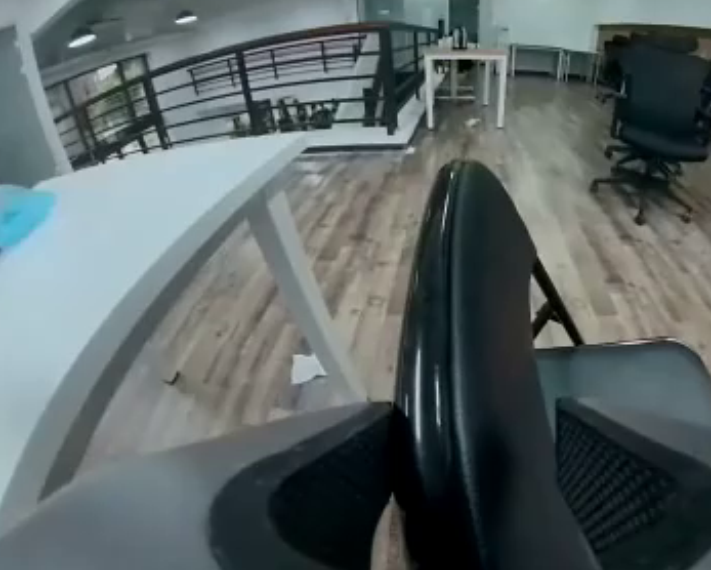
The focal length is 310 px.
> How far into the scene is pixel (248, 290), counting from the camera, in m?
1.548 meters
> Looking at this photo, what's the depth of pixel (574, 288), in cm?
106.3 centimeters
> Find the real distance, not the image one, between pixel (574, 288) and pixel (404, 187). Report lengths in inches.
50.7 inches
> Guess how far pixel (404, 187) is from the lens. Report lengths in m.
1.991 meters
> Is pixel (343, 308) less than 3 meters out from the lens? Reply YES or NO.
YES
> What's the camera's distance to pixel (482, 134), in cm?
260.9 centimeters
